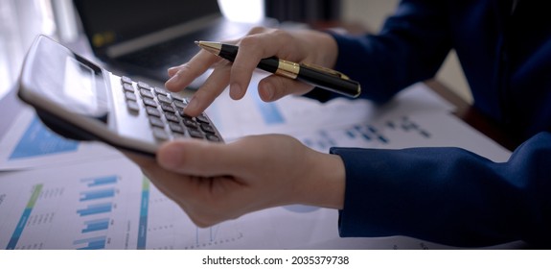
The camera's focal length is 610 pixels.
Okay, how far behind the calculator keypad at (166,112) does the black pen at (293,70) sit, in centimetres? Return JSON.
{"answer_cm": 6.8}
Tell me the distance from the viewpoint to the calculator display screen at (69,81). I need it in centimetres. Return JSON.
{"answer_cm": 39.4}
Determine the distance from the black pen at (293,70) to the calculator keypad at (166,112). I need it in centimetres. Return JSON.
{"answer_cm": 12.0}
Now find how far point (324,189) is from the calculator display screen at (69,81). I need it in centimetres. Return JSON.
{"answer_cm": 18.3}
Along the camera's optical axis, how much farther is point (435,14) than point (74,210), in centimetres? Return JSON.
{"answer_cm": 17.6}
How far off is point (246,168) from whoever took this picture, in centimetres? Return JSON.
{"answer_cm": 37.9}
